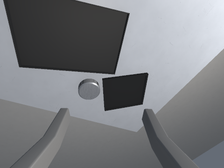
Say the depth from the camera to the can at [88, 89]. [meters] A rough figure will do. 0.43 m.
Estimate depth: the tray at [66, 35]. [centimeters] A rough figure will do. 34 cm.
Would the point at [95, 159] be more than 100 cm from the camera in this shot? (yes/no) Yes.
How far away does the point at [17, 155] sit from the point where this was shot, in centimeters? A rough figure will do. 159 cm.
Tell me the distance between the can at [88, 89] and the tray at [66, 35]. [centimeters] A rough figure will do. 20 cm.
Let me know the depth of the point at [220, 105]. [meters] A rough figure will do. 2.11 m.
